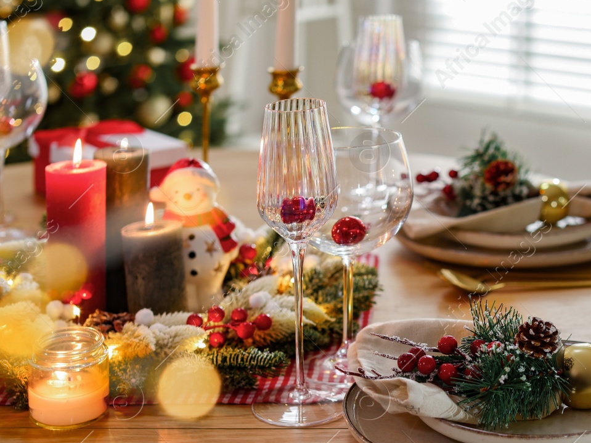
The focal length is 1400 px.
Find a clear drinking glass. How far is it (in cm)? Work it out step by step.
Position in the image: (298, 223)
Edge pixels: (295, 98), (298, 424)
Size in pixels = sqrt((298 - 295)^2 + (424 - 98)^2) = 326 px
Real size: about 23.5 cm
Depth = focal length * real size / size in pixels = 1400 * 23.5 / 326 = 100.9 cm
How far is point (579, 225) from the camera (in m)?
1.378
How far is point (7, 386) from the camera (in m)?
1.054
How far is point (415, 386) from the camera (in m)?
0.952
